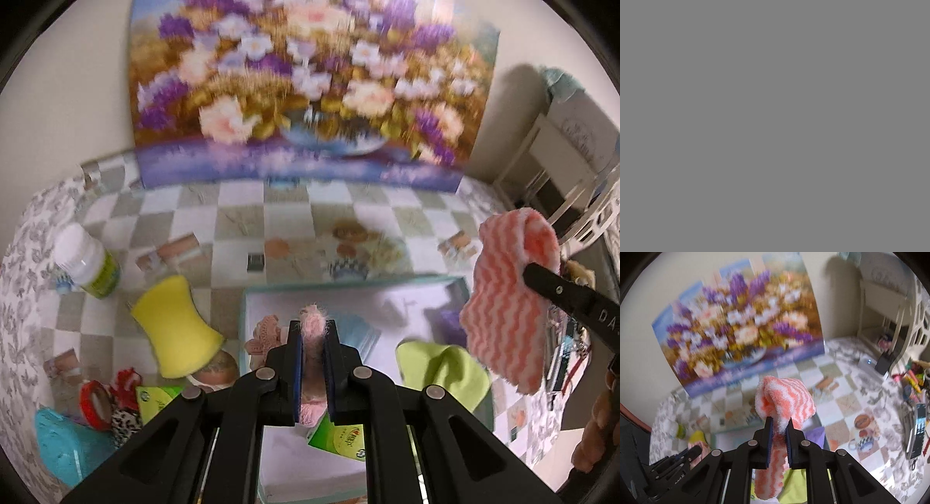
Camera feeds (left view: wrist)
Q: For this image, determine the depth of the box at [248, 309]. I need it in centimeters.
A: The camera is 24.5 centimeters from the box at [248, 309].
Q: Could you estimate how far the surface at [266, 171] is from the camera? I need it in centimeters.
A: About 34.2 centimeters from the camera.
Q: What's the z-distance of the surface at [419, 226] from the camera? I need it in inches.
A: 13.9 inches or so.
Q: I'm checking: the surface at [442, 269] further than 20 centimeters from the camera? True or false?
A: True
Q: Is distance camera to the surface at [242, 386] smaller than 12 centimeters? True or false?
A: True
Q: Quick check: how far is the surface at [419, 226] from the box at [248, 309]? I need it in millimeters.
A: The distance is about 290 millimeters.
